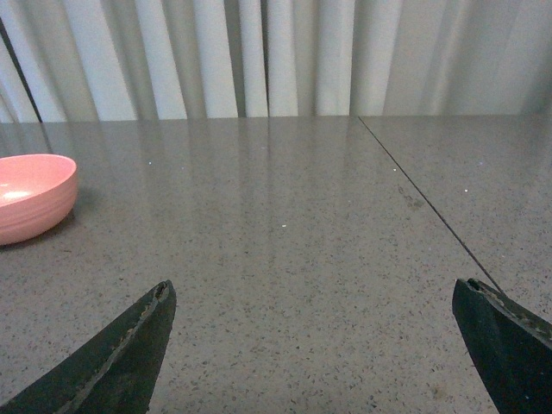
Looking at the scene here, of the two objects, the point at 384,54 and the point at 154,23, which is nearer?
the point at 154,23

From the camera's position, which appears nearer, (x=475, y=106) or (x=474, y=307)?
(x=474, y=307)

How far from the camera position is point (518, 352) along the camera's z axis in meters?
0.076

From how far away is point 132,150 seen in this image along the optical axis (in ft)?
1.843

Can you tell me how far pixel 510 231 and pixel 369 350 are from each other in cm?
22.6

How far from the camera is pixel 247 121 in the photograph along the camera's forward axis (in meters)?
0.690

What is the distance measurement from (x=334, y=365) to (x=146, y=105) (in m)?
0.669

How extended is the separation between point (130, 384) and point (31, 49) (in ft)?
2.583

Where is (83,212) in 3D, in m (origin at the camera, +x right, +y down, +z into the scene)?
(-0.218, 0.002, 0.385)

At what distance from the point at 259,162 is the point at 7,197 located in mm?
314

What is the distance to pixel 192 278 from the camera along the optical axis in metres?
0.290

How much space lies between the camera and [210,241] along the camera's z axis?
336 mm

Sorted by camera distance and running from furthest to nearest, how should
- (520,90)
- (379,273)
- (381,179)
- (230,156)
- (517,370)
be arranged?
1. (520,90)
2. (230,156)
3. (381,179)
4. (379,273)
5. (517,370)

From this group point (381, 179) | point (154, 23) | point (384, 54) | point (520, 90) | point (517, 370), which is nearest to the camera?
point (517, 370)

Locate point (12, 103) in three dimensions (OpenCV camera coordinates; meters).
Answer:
(-0.535, -0.218, 0.689)

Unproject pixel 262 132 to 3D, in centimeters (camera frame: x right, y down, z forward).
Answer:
(-2.5, -14.5, 63.2)

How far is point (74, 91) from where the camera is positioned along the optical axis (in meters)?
0.696

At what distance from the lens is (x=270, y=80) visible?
2.269 ft

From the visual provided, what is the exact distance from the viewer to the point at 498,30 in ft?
2.182

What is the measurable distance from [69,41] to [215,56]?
0.910 feet

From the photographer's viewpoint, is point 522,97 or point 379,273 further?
point 522,97

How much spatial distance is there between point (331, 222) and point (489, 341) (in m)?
0.280

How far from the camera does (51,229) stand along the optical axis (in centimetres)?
35.5
